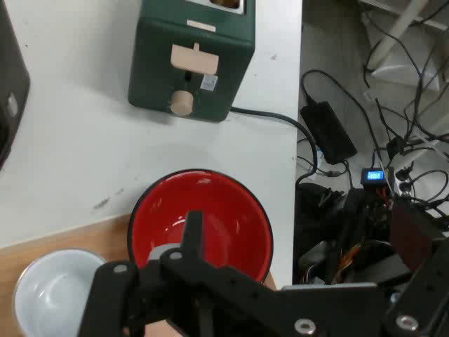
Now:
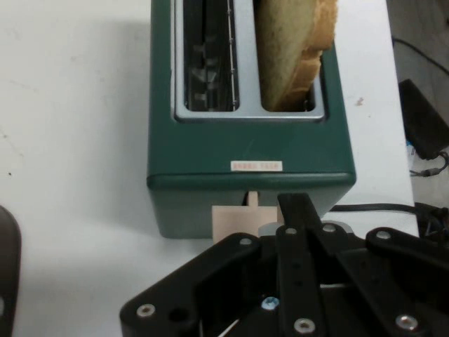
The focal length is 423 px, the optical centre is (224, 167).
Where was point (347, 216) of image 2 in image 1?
[254, 119]
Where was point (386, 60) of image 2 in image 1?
[295, 36]
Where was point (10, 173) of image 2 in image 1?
[26, 45]
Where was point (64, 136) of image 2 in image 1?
[67, 31]
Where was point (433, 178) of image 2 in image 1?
[334, 179]
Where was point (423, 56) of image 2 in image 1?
[340, 88]
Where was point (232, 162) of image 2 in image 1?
[188, 20]
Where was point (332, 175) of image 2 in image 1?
[242, 41]
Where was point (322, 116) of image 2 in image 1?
[242, 12]
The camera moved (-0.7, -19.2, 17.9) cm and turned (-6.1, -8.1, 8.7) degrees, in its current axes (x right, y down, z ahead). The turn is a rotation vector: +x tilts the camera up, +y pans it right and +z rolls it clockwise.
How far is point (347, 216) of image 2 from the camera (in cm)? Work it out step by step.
Same point in image 1: (254, 119)
Lens distortion: small
Without the rotation = (254, 119) rotated by (6.1, 8.1, -8.7) degrees = (305, 63)
Parallax in y = 63 - 216 = -153 px
Pixels from centre = 63 - 167 = -104 px
Depth = (focal length · move down - pixels from centre · move ahead) / parallax = (423 · (-19.2) - (-104) · 17.9) / (-153) = (-8121.6 - (-1861.6)) / (-153) = -6260 / (-153) = 40.9 cm
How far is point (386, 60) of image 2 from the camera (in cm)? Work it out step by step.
Same point in image 1: (295, 36)
Lens distortion: small
Without the rotation = (295, 36) rotated by (6.1, 8.1, -8.7) degrees = (336, -35)
Parallax in y = -35 - 60 = -95 px
Pixels from centre = -35 - 167 = -202 px
Depth = (focal length · move down - pixels from centre · move ahead) / parallax = (423 · (-19.2) - (-202) · 17.9) / (-95) = (-8121.6 - (-3615.8)) / (-95) = -4505.8 / (-95) = 47.4 cm
